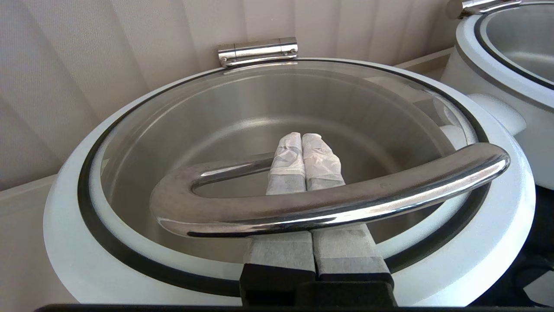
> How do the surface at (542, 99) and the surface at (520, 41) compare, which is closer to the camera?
The surface at (542, 99).
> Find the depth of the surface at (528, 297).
30.2 centimeters.
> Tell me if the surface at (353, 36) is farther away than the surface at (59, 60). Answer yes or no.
Yes.
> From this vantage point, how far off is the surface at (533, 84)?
30.7 centimeters.
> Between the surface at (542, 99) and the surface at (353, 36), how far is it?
28.1 centimeters.
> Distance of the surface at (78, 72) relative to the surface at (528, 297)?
58.5 centimeters.
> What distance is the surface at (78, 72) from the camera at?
35.5 centimeters.
